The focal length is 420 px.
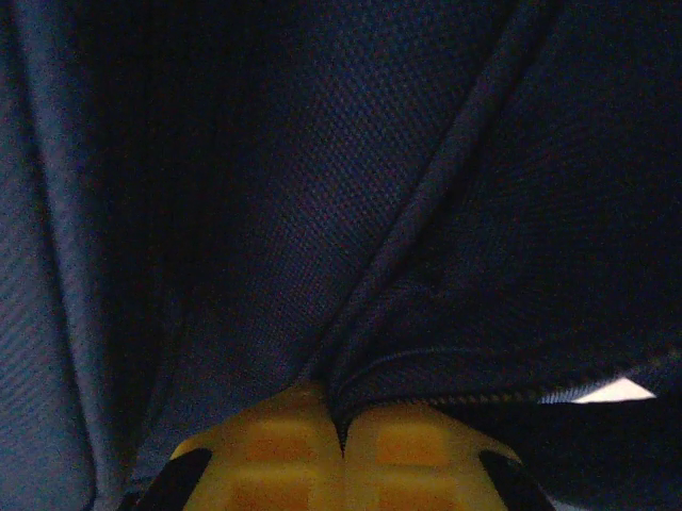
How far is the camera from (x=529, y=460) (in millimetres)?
81

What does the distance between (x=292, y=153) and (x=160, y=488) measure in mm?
56

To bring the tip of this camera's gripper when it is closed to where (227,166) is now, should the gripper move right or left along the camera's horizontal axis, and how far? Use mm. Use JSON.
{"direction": "left", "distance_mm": 23}

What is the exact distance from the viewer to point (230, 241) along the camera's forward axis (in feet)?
0.294

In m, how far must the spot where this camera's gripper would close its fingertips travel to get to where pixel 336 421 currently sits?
0.020

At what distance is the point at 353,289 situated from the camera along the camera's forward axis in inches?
3.37

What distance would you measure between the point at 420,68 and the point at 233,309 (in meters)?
0.063

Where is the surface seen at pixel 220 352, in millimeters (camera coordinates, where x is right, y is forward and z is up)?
(-29, 101, -24)

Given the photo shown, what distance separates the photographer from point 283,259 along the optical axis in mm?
86

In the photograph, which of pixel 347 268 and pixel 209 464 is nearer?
pixel 209 464

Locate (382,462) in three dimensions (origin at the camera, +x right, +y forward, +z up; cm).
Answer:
(0.6, 6.1, -3.0)

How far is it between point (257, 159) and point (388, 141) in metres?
0.026

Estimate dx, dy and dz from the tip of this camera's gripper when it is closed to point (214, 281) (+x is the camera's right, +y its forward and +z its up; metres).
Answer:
(-0.030, 0.001, 0.028)

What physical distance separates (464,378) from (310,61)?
6.0cm

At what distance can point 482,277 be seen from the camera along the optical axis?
0.267 feet

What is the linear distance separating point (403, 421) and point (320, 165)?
0.156 feet

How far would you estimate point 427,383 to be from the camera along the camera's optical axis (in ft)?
0.247

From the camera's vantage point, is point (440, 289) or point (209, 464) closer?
point (209, 464)

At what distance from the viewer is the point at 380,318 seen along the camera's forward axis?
8.4cm

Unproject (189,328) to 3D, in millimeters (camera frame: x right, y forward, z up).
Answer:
(-36, 101, -18)

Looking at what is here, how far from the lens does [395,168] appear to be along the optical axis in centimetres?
7.4

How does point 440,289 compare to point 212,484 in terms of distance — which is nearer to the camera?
point 212,484

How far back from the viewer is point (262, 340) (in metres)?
0.096
